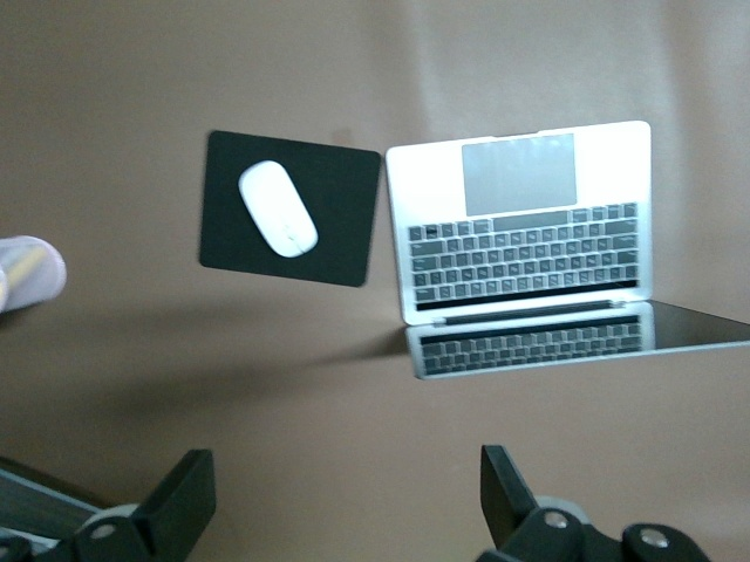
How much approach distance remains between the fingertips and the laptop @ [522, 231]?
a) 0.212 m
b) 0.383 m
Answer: b) 0.383 m
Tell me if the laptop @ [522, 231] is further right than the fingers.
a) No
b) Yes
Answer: b) Yes
